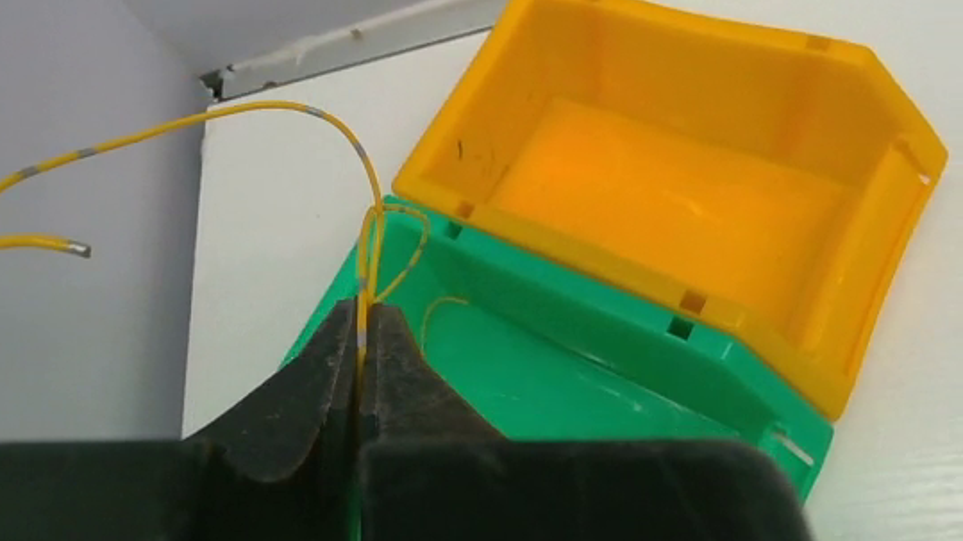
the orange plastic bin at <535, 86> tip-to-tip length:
18 cm
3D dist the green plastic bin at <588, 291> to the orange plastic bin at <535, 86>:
14 cm
